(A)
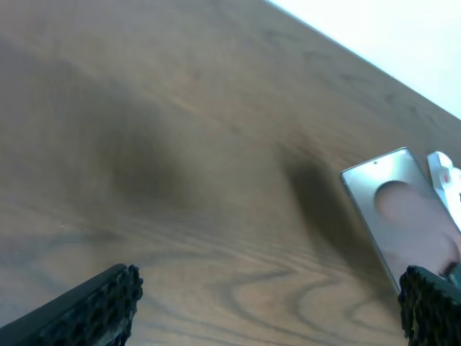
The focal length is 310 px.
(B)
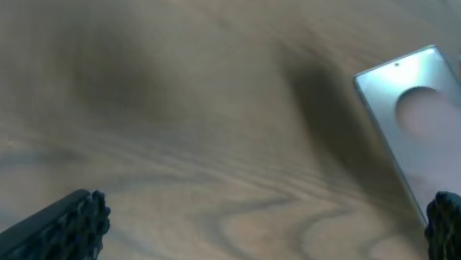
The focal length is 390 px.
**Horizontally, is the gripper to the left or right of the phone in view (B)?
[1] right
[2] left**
2

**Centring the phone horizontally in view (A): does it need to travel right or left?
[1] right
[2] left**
2

